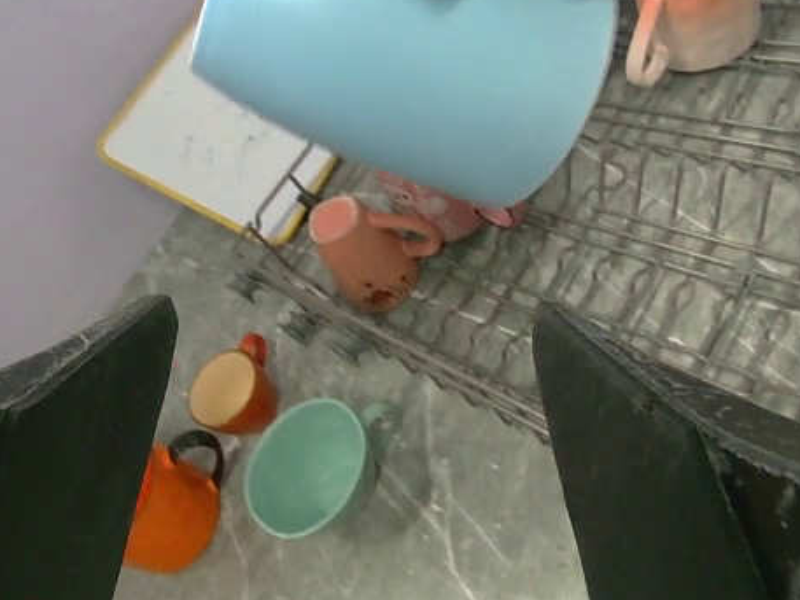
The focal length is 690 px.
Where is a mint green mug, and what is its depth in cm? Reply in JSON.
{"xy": [312, 464], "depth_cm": 50.4}
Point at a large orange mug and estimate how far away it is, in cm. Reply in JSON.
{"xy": [179, 494], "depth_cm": 49.6}
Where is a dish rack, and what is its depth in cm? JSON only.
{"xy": [729, 219], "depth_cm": 48.1}
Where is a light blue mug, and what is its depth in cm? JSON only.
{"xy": [452, 77], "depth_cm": 17.9}
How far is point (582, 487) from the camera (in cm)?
12.1
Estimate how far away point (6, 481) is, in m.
0.080
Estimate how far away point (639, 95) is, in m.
0.580
